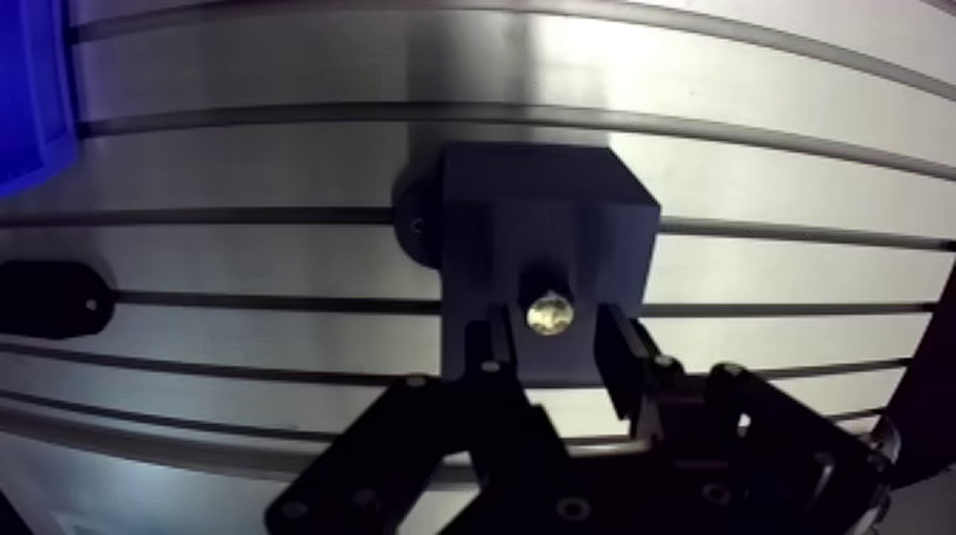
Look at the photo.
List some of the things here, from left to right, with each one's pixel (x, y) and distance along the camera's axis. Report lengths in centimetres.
- blue plastic bin: [37, 125]; 18.8 cm
- black plastic part: [57, 300]; 25.8 cm
- black plastic part: [417, 205]; 23.9 cm
- black plastic part: [519, 222]; 17.7 cm
- gold metal knob: [551, 313]; 18.2 cm

